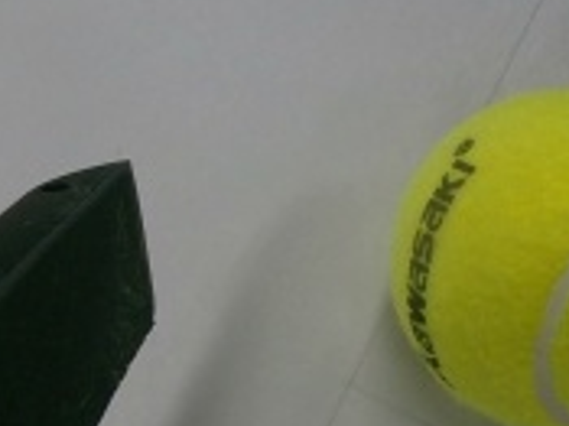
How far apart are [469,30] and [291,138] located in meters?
0.067

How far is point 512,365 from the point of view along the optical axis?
0.111 metres

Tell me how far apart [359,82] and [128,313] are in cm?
11.2

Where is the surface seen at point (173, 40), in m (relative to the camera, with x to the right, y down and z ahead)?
(-0.026, -0.042, 0.185)

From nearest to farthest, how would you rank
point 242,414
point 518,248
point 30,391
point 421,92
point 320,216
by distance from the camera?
point 30,391 < point 518,248 < point 242,414 < point 320,216 < point 421,92

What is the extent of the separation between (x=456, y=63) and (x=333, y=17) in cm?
3.6

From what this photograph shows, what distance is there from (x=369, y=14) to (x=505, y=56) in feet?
0.134

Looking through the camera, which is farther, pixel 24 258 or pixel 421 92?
pixel 421 92

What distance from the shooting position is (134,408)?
0.474 feet

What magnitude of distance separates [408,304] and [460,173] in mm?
26

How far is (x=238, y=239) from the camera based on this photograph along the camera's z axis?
163mm

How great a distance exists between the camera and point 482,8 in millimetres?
206

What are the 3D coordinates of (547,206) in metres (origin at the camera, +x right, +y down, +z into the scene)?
(0.042, -0.001, 0.107)

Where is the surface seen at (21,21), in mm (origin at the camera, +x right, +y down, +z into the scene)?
(-60, -45, 181)

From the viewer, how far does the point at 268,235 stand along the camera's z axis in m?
0.165

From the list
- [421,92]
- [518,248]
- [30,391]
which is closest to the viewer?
[30,391]

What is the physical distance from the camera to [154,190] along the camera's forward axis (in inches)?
6.54

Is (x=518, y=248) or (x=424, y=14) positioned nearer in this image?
(x=518, y=248)

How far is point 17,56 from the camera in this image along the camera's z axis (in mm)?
177

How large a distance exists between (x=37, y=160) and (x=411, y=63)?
0.316 ft

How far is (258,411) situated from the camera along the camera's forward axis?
0.482ft

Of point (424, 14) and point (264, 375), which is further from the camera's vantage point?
point (424, 14)

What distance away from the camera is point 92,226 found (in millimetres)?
86
